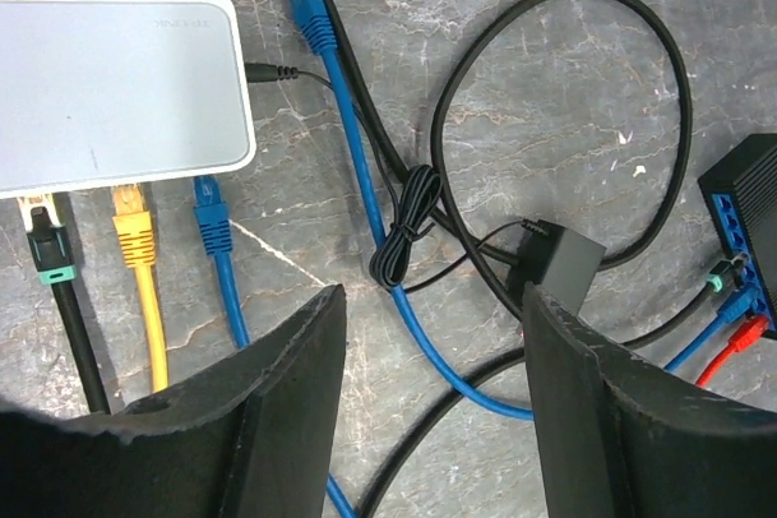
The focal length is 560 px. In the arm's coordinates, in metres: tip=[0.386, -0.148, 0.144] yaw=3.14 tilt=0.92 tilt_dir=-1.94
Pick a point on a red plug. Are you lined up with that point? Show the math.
Red plug: at (750, 329)
Where the gripper would land if it went straight down: (320, 257)
Gap right in the picture ≈ 0.311 m
Gap up in the picture ≈ -0.066 m
Picture right, in the arm's axes = (cos(yaw), sin(yaw)) = (cos(3.14), sin(3.14)) = (-1.000, 0.002)
Picture up, in the arm's axes = (-sin(yaw), cos(yaw)) = (-0.002, -1.000)
Move = gap right × picture right + gap up × picture up = 0.311 × (-1.000, 0.002) + (-0.066) × (-0.002, -1.000) = (-0.311, 0.067) m
Goal = tip + move = (0.386, -0.148) + (-0.311, 0.067) = (0.075, -0.081) m
Length of the move = √((-0.311)² + 0.067²) = 0.318 m
Lined up (within 0.02 m)? 0.318 ≥ 0.02, so no
